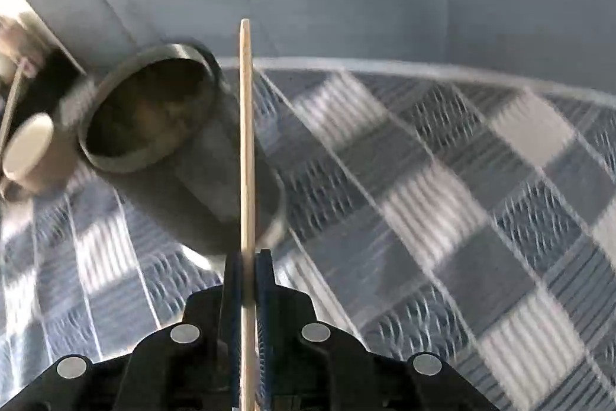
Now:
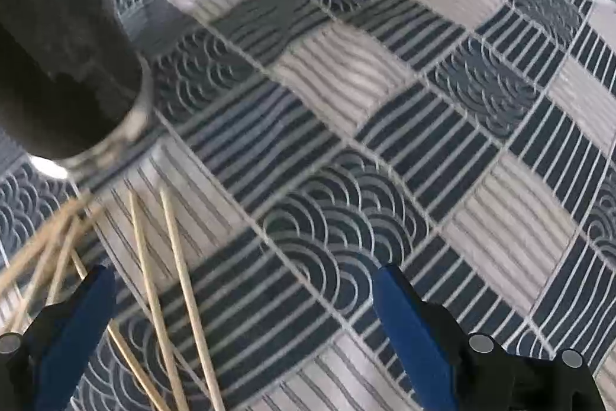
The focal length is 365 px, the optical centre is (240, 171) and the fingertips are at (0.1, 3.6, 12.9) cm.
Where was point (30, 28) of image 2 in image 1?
[208, 188]
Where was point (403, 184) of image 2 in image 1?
[459, 311]
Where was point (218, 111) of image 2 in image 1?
[337, 235]
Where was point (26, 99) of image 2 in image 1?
[196, 224]
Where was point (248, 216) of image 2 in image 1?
[352, 324]
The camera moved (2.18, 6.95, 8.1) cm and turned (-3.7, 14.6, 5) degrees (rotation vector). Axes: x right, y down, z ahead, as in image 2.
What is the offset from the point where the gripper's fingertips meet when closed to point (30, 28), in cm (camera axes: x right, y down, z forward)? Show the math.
In image 1: (208, 188)
Lens distortion: too large to triangulate
Depth ~ 13.9 cm
Right of the camera ~ -9.7 cm
Down from the camera ~ -6.6 cm
From the fingertips = (right, down, depth) - fingertips = (-9.7, -6.6, 13.9) - (0.1, 3.6, 12.9) = (-9.8, -10.2, 1.0) cm
Is that point where the fingertips would close? no
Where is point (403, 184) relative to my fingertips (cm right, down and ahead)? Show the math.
In image 1: (459, 311)
Lens distortion: too large to triangulate
Depth ~ 18.7 cm
Right of the camera ~ 9.1 cm
Down from the camera ~ 0.7 cm
From the fingertips = (right, down, depth) - fingertips = (9.1, 0.7, 18.7) - (0.1, 3.6, 12.9) = (9.0, -2.9, 5.8) cm
Is that point where the fingertips would close? no
